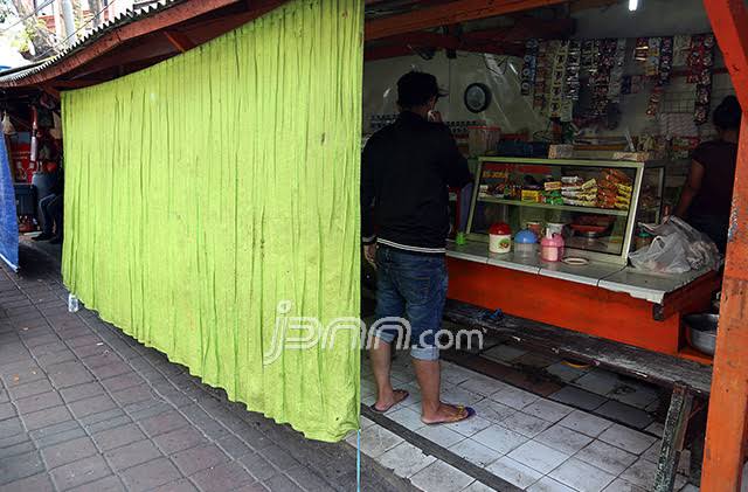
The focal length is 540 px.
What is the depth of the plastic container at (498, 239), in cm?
417.2
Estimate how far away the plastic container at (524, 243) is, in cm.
418.4
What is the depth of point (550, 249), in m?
3.854
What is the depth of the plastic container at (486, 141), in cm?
490.6
